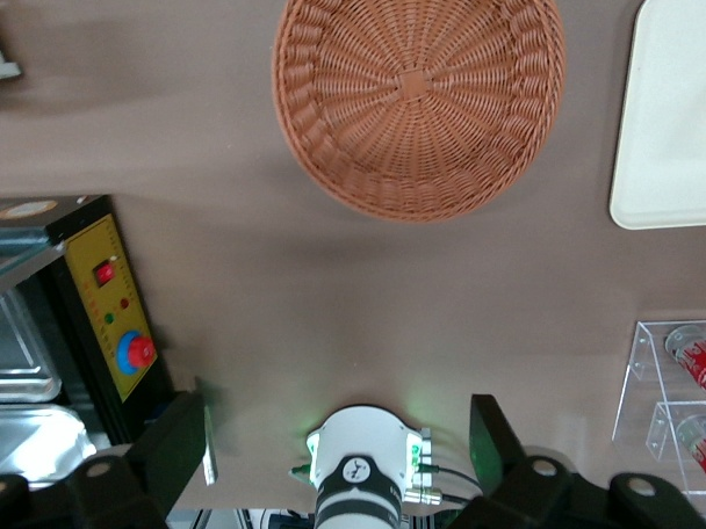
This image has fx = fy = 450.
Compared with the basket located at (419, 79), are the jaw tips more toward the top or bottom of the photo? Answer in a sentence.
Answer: The jaw tips are closer to the bottom edge than the basket located at (419, 79).
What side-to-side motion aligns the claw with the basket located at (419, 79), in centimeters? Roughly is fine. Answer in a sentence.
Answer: The left/right gap between the gripper fingers and the basket located at (419, 79) measures 6cm to the right.
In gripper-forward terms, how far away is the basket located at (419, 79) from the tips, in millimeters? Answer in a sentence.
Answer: The remaining forward travel before the fingers are even with the basket located at (419, 79) is 363mm.
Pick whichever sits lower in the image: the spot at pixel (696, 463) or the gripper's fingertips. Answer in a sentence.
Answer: The spot at pixel (696, 463) is lower in the image.
